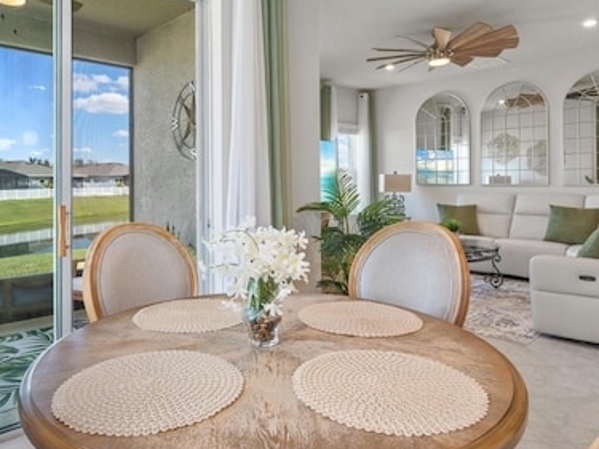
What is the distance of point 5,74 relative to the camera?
201 centimetres

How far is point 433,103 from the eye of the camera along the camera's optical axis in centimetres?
705

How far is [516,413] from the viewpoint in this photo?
36.2 inches

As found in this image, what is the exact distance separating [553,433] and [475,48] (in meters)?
3.26

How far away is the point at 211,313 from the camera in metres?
1.47

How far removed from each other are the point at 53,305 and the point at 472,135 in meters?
5.98

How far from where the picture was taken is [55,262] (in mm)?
2195

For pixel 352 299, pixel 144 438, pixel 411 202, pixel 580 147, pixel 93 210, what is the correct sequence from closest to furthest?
pixel 144 438
pixel 352 299
pixel 93 210
pixel 580 147
pixel 411 202

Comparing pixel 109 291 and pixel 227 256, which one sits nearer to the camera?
pixel 227 256

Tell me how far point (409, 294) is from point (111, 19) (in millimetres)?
2111

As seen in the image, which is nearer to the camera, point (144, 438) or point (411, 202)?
point (144, 438)

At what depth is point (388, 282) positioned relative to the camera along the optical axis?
1.89 meters

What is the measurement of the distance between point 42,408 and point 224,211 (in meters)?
1.94

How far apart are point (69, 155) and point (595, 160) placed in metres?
5.77

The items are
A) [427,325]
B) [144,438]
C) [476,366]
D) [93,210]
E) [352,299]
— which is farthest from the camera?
[93,210]

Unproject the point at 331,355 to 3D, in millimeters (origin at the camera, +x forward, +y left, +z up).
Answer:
(1143, -68, -302)

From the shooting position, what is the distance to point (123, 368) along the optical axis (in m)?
1.03

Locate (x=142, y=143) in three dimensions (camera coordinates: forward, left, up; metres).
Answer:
(2.64, 0.92, 0.48)

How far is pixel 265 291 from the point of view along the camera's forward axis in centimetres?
116

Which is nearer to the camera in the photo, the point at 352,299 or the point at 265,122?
the point at 352,299

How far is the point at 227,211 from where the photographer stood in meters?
2.68

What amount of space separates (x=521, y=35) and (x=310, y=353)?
5034 millimetres

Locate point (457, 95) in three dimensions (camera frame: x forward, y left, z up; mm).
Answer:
(6791, -2209, 1854)
